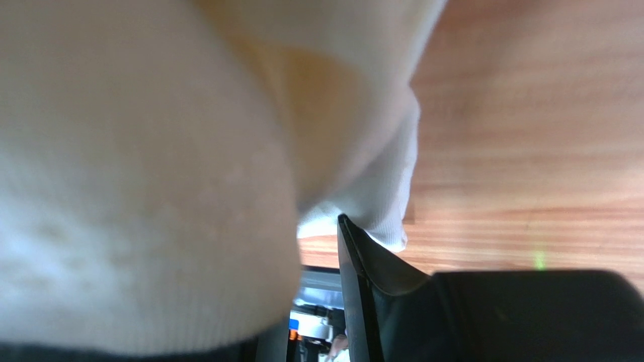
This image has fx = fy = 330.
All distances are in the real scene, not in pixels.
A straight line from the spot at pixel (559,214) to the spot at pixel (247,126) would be 4.6 in long.
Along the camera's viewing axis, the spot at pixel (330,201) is 4.7 in out.
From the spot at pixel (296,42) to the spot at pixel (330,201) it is 2.7 in.
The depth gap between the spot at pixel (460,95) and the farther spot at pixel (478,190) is 1.6 in.
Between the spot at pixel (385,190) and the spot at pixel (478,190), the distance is 1.3 in.
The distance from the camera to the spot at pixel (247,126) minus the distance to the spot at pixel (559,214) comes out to -1.9 in.
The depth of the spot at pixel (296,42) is 2.4 in.
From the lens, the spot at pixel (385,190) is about 4.4 in away.
